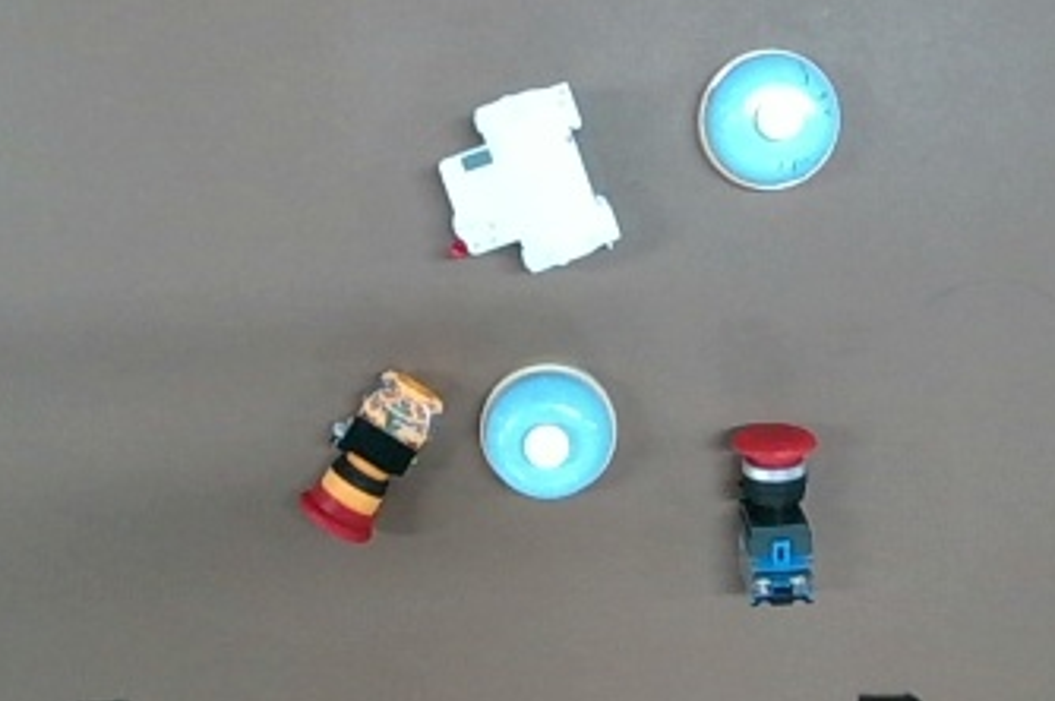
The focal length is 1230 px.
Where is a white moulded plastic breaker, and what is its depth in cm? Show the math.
Location: (522, 191)
Edges: (488, 106), (545, 266)
Apparent size = sqrt((545 - 488)**2 + (266 - 106)**2) = 170 px
True size ~ 7.5 cm
Distance from the camera = focal length * true size / apparent size = 1230 * 7.5 / 170 = 54.3 cm
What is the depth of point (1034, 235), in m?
0.577
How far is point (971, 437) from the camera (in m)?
0.586
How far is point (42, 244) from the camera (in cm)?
57.7
